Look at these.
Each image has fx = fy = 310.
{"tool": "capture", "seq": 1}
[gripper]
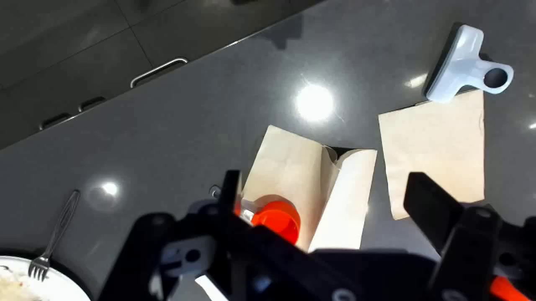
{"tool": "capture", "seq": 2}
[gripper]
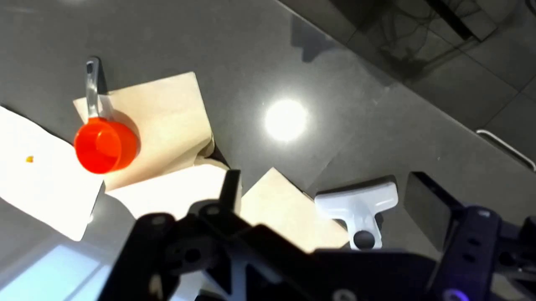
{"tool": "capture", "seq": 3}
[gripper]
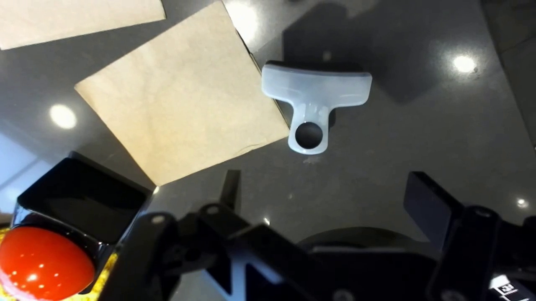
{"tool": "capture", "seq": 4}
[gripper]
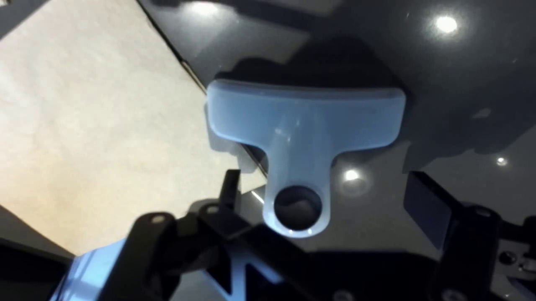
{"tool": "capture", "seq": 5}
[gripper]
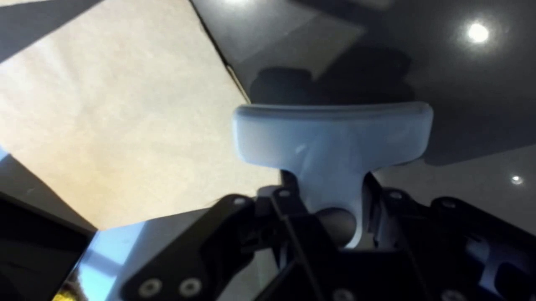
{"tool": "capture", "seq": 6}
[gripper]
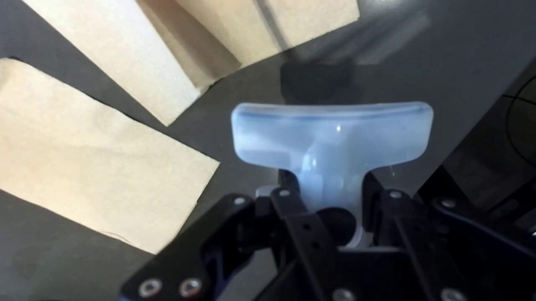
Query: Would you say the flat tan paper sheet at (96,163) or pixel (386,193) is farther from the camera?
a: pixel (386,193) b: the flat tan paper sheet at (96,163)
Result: b
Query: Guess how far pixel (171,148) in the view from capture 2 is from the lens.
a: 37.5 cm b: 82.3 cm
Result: a
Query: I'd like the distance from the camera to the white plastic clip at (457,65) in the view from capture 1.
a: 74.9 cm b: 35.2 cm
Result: b
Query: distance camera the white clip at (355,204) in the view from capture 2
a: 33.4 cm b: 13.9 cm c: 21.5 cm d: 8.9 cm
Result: a
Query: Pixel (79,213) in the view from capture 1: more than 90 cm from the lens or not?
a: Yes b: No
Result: b
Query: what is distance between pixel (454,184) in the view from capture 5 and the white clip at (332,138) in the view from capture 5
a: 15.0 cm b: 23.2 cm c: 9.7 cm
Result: c
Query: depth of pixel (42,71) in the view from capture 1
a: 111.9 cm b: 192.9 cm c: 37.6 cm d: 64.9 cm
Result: a
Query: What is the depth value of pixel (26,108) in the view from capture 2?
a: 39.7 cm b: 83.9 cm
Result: a
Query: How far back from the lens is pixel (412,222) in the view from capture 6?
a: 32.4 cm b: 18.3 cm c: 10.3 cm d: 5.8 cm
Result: c
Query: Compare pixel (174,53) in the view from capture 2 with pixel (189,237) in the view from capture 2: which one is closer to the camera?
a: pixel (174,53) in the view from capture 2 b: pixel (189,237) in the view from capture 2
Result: b
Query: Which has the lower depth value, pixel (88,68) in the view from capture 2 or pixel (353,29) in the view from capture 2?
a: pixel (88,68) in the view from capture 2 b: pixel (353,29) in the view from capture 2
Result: a
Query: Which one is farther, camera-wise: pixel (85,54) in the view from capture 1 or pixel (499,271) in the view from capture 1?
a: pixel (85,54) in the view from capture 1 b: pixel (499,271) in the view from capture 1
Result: a
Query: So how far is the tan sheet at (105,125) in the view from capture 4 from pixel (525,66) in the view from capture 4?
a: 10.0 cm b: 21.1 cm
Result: b
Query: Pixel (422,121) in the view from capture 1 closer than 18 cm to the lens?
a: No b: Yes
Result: a
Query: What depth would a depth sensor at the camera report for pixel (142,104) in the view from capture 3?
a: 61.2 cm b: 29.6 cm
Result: b
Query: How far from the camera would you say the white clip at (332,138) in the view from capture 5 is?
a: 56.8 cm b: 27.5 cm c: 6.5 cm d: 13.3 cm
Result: d
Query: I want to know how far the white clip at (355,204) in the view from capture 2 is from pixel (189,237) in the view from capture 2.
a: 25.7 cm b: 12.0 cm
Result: a
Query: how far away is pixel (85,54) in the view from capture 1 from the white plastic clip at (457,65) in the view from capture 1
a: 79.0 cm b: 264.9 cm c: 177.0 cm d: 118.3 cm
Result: d
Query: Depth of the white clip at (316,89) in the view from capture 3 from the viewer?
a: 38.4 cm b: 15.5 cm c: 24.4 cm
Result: c
